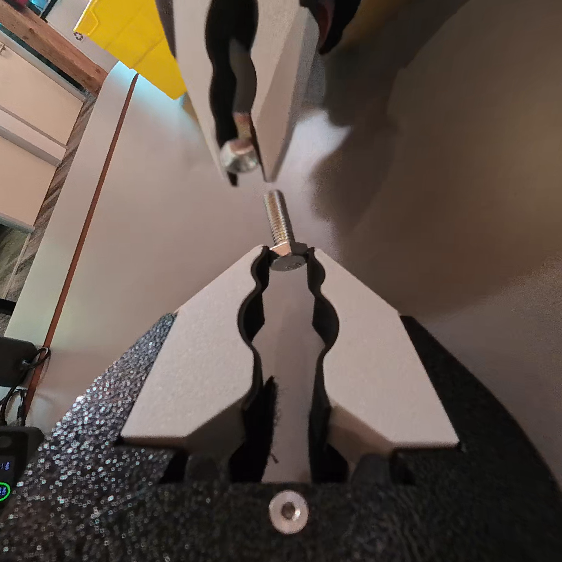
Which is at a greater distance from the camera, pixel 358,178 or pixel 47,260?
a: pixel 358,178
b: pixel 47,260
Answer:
b
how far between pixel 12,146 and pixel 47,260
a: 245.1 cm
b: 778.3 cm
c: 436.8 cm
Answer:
c
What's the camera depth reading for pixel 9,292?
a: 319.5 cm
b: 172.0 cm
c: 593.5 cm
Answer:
a
